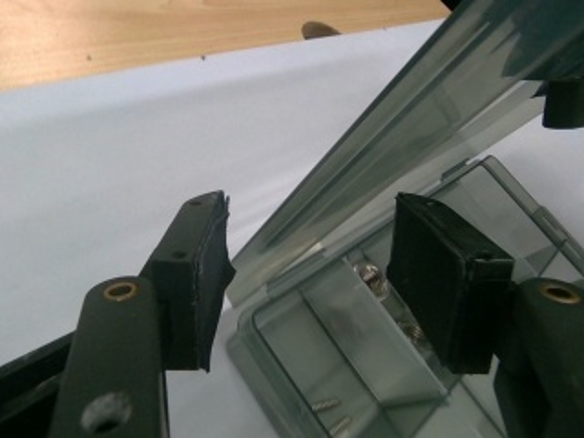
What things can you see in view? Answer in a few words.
Gripper fingers, clear compartment box, screws, white paper, wooden surface
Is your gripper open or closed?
My gripper is open.
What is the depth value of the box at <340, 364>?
18.3 centimetres
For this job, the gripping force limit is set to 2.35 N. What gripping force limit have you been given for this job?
The gripping force limit is 2.35 N.
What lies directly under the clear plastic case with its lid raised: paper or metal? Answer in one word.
Paper
